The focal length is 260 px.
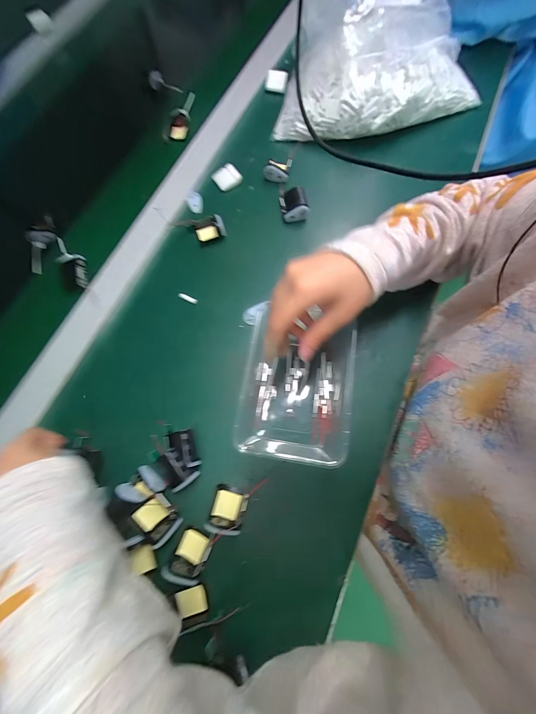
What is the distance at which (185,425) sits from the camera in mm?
315

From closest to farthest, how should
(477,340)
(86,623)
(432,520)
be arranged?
(86,623)
(432,520)
(477,340)

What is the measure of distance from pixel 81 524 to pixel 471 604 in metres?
0.265

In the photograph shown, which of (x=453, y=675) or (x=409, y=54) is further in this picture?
(x=409, y=54)

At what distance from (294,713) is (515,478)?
182 mm

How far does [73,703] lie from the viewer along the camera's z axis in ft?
0.421

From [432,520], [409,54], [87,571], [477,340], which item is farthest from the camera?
[409,54]

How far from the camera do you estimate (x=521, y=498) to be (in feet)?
0.482

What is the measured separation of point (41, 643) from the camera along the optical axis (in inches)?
5.61

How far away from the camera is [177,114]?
17.70 inches

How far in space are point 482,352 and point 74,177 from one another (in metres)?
0.983

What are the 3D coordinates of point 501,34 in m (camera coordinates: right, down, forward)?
(0.418, -0.577, 0.461)

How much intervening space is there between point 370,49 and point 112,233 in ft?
2.700

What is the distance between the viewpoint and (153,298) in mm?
356

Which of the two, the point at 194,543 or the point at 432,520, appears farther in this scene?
the point at 194,543

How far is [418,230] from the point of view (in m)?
0.226

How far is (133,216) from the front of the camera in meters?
0.840

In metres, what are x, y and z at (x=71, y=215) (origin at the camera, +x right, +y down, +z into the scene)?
(-0.584, -0.423, 0.767)

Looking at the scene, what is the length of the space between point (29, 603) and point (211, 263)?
0.371 metres

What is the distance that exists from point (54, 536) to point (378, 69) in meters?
0.645

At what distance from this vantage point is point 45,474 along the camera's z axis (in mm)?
216

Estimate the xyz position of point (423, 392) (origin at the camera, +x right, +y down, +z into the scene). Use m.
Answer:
(0.158, 0.036, 0.262)

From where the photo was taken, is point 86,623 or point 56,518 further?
point 56,518
